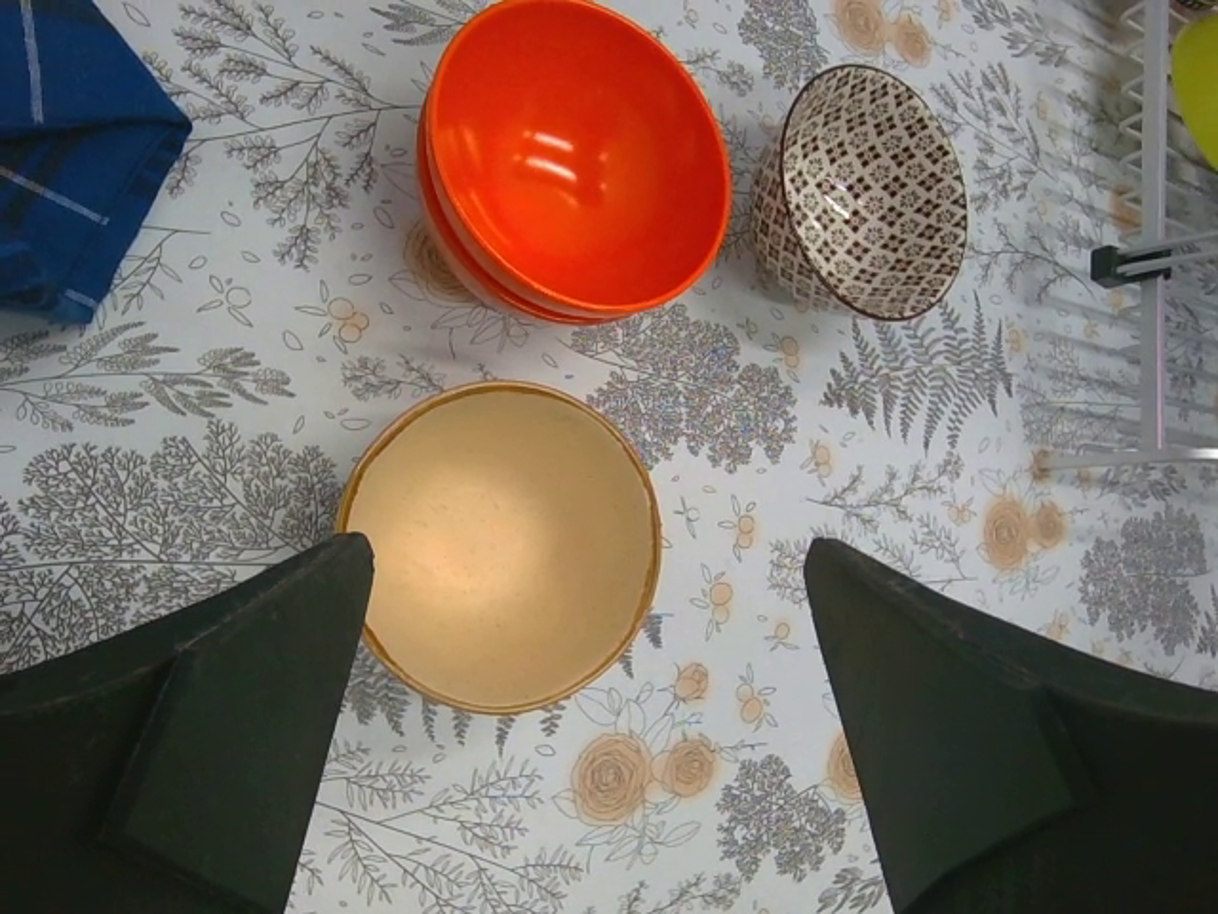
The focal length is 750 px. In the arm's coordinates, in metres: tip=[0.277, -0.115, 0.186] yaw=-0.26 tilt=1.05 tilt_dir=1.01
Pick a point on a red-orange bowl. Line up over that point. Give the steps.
Red-orange bowl: at (463, 265)
Spot straight below the gripper: (406, 546)
Offset right in the image: about 0.005 m
Offset up in the image: about 0.097 m
Image right, in the arm's axes = (cos(yaw), sin(yaw)) = (cos(-0.26), sin(-0.26)) = (0.966, -0.257)
Image up, in the arm's axes = (-sin(yaw), cos(yaw)) = (0.257, 0.966)
Move = offset right * image right + offset up * image up = 0.005 * (0.966, -0.257) + 0.097 * (0.257, 0.966) = (0.030, 0.092) m
Target = tip + move = (0.277, -0.115) + (0.030, 0.092) = (0.307, -0.023) m
Distance to move = sqrt(0.030^2 + 0.092^2) = 0.097 m
Lined up before moving (within 0.02 m)? 0.097 >= 0.02, so no
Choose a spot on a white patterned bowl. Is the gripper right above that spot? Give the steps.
White patterned bowl: at (861, 200)
Spot straight below the gripper: (406, 546)
Offset right in the image: about 0.224 m
Offset up in the image: about 0.180 m
Image right, in the arm's axes = (cos(yaw), sin(yaw)) = (cos(-0.26), sin(-0.26)) = (0.966, -0.257)
Image up, in the arm's axes = (-sin(yaw), cos(yaw)) = (0.257, 0.966)
Move = offset right * image right + offset up * image up = 0.224 * (0.966, -0.257) + 0.180 * (0.257, 0.966) = (0.263, 0.116) m
Target = tip + move = (0.277, -0.115) + (0.263, 0.116) = (0.540, 0.001) m
Distance to move = sqrt(0.263^2 + 0.116^2) = 0.287 m
Lined up (within 0.02 m)? 0.287 >= 0.02, so no
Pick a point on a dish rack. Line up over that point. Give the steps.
Dish rack: at (1165, 261)
Spot straight below the gripper: (406, 546)
Offset right in the image: about 0.393 m
Offset up in the image: about 0.157 m
Image right, in the arm's axes = (cos(yaw), sin(yaw)) = (cos(-0.26), sin(-0.26)) = (0.966, -0.257)
Image up, in the arm's axes = (-sin(yaw), cos(yaw)) = (0.257, 0.966)
Move = offset right * image right + offset up * image up = 0.393 * (0.966, -0.257) + 0.157 * (0.257, 0.966) = (0.420, 0.051) m
Target = tip + move = (0.277, -0.115) + (0.420, 0.051) = (0.697, -0.064) m
Distance to move = sqrt(0.420^2 + 0.051^2) = 0.423 m
Lined up before moving (within 0.02 m)? 0.423 >= 0.02, so no
